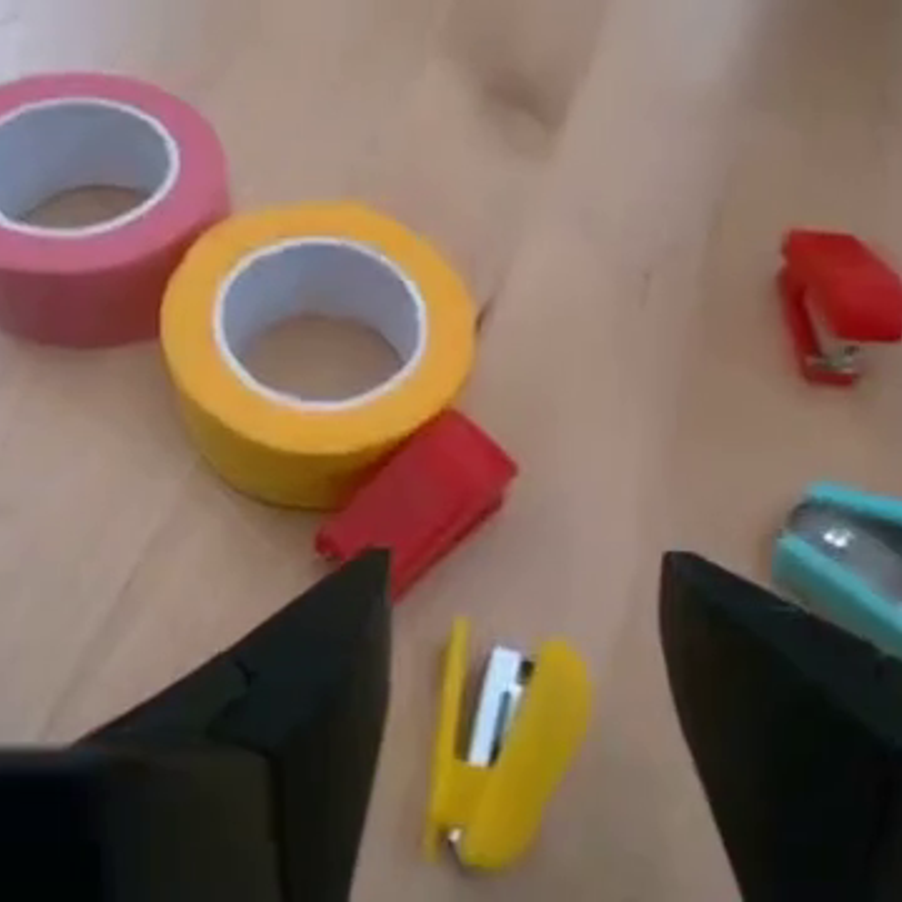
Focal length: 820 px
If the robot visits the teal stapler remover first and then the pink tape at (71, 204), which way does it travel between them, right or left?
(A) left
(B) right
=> (A)
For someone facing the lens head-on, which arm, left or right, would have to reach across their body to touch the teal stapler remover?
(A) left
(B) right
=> (B)
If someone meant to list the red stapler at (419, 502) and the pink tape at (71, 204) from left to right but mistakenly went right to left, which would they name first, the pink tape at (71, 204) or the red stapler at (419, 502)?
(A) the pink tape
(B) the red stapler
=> (B)
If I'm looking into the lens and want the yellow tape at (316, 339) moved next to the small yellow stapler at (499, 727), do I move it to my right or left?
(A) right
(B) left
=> (B)
